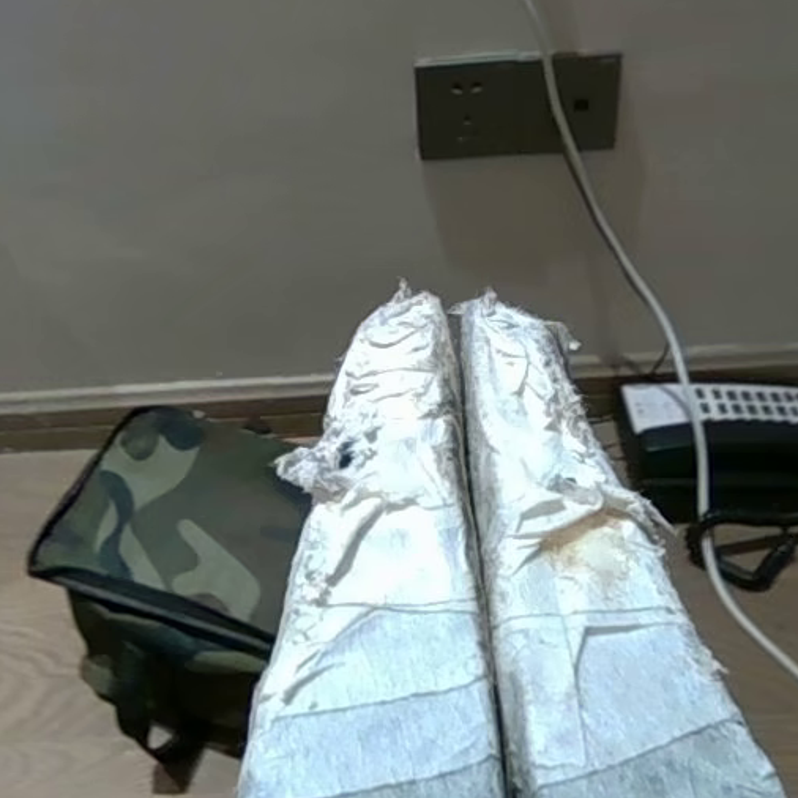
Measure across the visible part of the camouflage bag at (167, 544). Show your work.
True size ≈ 25.0 cm
Edge pixels: (117, 710), (206, 420)
Size in the image = sqrt((206 - 117)^2 + (710 - 420)^2) = 303 px
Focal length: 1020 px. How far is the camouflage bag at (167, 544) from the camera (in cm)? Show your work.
Distance = focal length * true size / size in the image = 1020 * 25.0 / 303 = 84.2 cm
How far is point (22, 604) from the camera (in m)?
0.97
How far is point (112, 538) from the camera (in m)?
0.81
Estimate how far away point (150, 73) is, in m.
0.87
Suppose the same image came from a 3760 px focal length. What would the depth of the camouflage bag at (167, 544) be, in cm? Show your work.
Distance = focal length * true size / size in the image = 3760 * 25.0 / 303 = 310.2 cm
